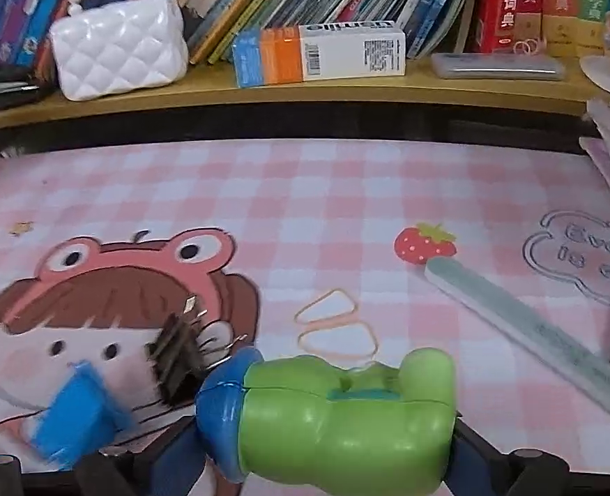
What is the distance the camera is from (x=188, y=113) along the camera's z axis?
1.522ft

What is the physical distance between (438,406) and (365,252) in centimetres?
19.9

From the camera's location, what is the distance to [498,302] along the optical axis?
265mm

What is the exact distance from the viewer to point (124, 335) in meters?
0.272

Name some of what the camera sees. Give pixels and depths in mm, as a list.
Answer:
- clip [176, 361]: 234 mm
- packet [77, 414]: 202 mm
- ruler [554, 344]: 240 mm

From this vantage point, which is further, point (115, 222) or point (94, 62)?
point (94, 62)

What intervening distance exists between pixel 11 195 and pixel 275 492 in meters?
0.370

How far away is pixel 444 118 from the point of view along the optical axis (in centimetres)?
43.2

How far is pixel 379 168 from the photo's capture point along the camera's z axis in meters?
0.388

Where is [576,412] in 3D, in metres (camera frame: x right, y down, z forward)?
(0.127, 0.074, 0.209)

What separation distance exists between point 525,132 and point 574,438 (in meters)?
0.296

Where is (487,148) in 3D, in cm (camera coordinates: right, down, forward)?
(14.9, -8.4, 40.5)

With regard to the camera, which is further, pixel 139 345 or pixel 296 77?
pixel 296 77

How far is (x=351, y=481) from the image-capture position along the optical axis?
113 millimetres

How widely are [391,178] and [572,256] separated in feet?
0.468

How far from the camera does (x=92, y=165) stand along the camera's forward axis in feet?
1.444

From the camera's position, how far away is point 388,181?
0.373 meters

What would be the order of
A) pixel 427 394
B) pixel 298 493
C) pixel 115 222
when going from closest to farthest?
pixel 427 394 < pixel 298 493 < pixel 115 222
